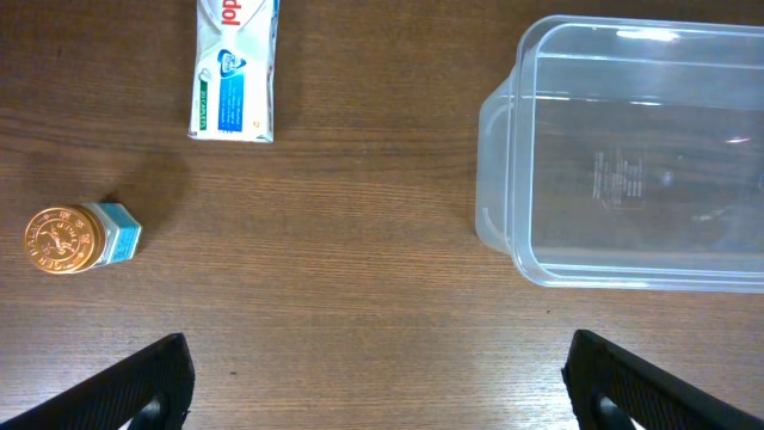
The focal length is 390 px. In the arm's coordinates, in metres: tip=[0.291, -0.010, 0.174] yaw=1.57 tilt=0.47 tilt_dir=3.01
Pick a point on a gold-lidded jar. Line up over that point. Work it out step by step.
Gold-lidded jar: pixel (65, 237)
Going straight down, the gripper lands at: (365, 264)
Gap right in the image ≈ -0.169 m
Gap up in the image ≈ 0.022 m
Image right, in the arm's axes = (cos(yaw), sin(yaw)) = (cos(1.57), sin(1.57)) = (0.001, 1.000)
Image up, in the arm's axes = (-sin(yaw), cos(yaw)) = (-1.000, 0.001)
Move = gap right * image right + gap up * image up = -0.169 * (0.001, 1.000) + 0.022 * (-1.000, 0.001) = (-0.022, -0.169) m
Target = tip + move = (0.291, -0.010) + (-0.022, -0.169) = (0.269, -0.179) m
Distance to move = sqrt((-0.022)^2 + (-0.169)^2) = 0.170 m
Lined up before moving (within 0.02 m)? 0.170 >= 0.02, so no
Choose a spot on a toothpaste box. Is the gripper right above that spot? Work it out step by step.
Toothpaste box: pixel (232, 108)
Going straight down, the gripper lands at: (365, 264)
Gap right in the image ≈ -0.085 m
Gap up in the image ≈ 0.101 m
Image right, in the arm's axes = (cos(yaw), sin(yaw)) = (cos(1.57), sin(1.57)) = (0.001, 1.000)
Image up, in the arm's axes = (-sin(yaw), cos(yaw)) = (-1.000, 0.001)
Move = gap right * image right + gap up * image up = -0.085 * (0.001, 1.000) + 0.101 * (-1.000, 0.001) = (-0.101, -0.085) m
Target = tip + move = (0.291, -0.010) + (-0.101, -0.085) = (0.190, -0.095) m
Distance to move = sqrt((-0.101)^2 + (-0.085)^2) = 0.132 m
Lined up (within 0.02 m)? 0.132 >= 0.02, so no
